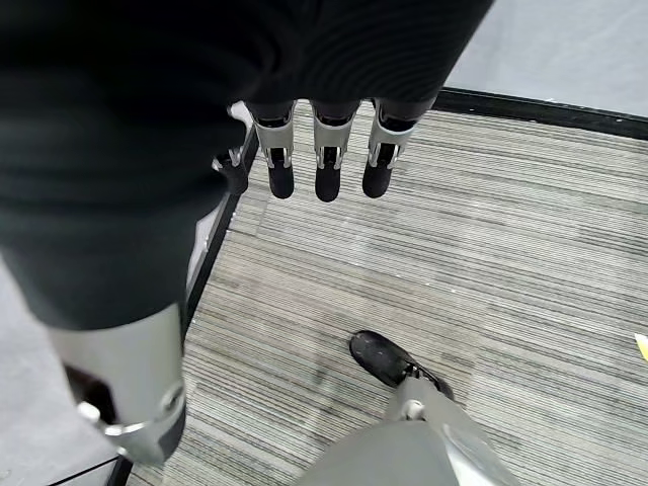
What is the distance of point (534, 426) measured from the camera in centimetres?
50.4

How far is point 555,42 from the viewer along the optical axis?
50.3 cm

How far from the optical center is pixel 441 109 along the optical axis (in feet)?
2.26

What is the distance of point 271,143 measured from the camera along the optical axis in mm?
152

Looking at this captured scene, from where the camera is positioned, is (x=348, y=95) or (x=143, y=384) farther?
(x=348, y=95)

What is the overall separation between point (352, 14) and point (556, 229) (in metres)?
0.68

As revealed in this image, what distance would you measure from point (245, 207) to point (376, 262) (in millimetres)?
319

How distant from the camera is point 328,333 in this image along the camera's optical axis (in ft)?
2.01

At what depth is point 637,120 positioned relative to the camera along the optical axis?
57.2cm

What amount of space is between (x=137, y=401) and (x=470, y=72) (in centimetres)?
74.3

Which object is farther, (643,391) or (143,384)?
(643,391)

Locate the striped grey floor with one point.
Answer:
(506,254)

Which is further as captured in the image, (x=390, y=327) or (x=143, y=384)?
(x=390, y=327)

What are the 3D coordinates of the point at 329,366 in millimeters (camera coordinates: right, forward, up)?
(40, 597, -200)

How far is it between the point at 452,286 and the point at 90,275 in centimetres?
61.2

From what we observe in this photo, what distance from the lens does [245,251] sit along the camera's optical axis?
0.69 m

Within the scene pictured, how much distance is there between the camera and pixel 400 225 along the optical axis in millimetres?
637

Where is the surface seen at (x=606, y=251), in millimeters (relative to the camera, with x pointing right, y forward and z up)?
(517, 552, 13)
